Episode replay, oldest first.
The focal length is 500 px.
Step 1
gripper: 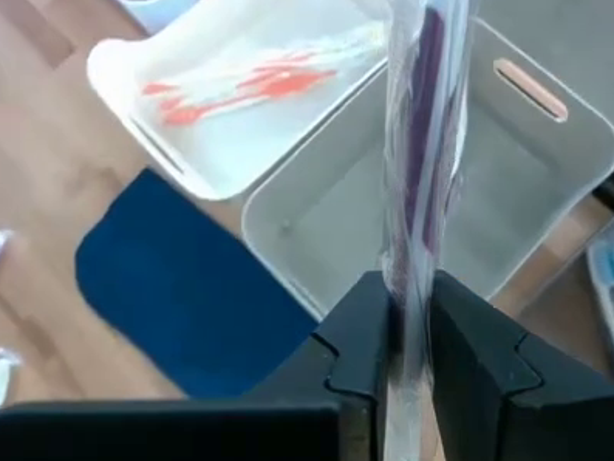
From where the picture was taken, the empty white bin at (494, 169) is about 34.7 centimetres away.
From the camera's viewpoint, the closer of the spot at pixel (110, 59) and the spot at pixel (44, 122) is the spot at pixel (110, 59).
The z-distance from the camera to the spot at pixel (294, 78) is 35.1 centimetres.
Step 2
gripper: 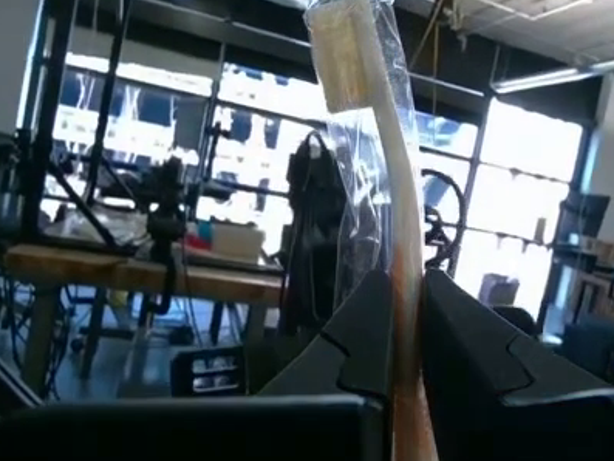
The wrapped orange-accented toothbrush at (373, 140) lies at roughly 12.1 centimetres from the camera.
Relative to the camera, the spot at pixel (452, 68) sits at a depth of 472.0 centimetres.
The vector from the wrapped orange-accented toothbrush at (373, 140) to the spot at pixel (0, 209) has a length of 197.9 centimetres.
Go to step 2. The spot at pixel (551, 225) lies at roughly 424.6 centimetres from the camera.
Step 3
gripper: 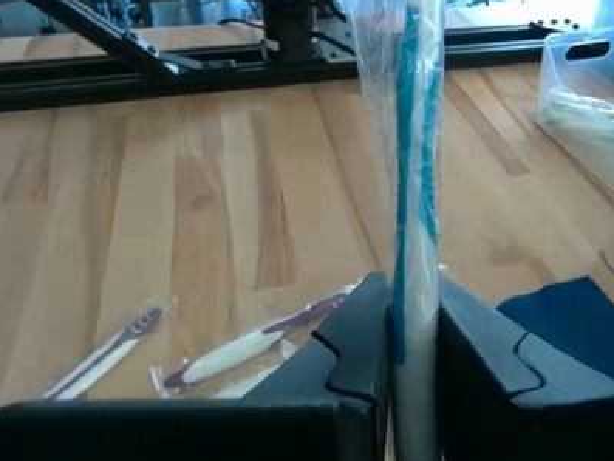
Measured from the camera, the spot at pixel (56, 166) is 46.1 centimetres away.
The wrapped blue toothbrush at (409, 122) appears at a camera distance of 8.4 centimetres.
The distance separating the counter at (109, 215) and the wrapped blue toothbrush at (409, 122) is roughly 36.8 centimetres.
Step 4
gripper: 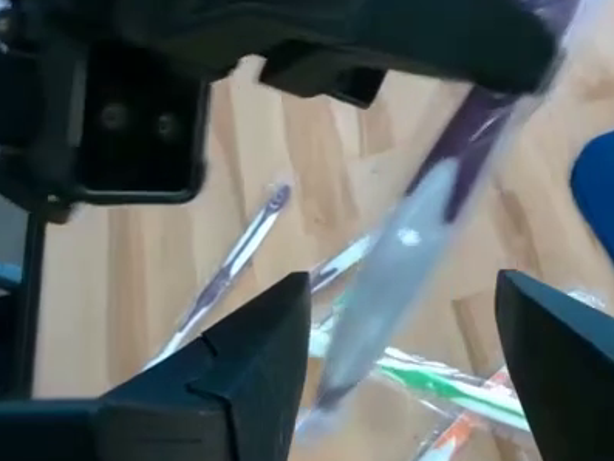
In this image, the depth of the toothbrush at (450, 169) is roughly 10.0 centimetres.
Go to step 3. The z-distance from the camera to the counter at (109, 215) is 41.0 centimetres.
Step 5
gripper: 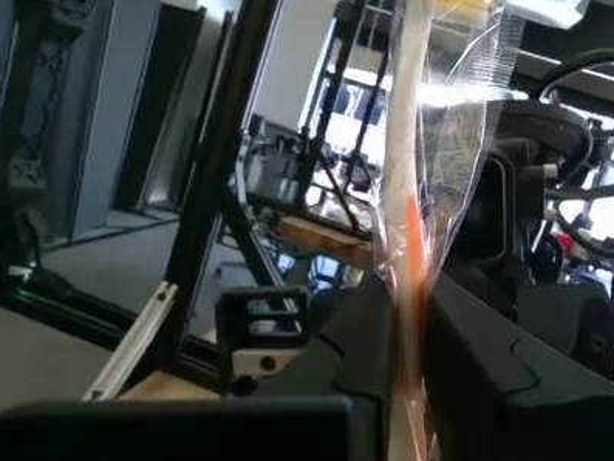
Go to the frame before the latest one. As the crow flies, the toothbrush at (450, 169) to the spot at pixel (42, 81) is 9.6 centimetres.
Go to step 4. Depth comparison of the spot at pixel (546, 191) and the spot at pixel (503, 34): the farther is the spot at pixel (546, 191).
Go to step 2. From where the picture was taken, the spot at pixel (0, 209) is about 180.8 centimetres away.
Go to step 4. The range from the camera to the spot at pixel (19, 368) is 41.6 centimetres.
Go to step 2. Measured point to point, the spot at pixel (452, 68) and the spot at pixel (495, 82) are 45.3 centimetres apart.
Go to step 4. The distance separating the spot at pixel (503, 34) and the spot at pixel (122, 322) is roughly 37.7 centimetres.
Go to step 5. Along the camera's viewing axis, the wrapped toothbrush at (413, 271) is 9.9 centimetres out.
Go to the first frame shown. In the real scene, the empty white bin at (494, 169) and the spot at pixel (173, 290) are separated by 24.1 centimetres, point to point.
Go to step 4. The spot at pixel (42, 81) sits 12.3 centimetres from the camera.
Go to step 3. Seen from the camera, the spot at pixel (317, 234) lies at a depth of 38.5 centimetres.
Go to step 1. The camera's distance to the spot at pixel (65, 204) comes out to 39.3 centimetres.
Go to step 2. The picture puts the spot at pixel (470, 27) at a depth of 460.6 centimetres.
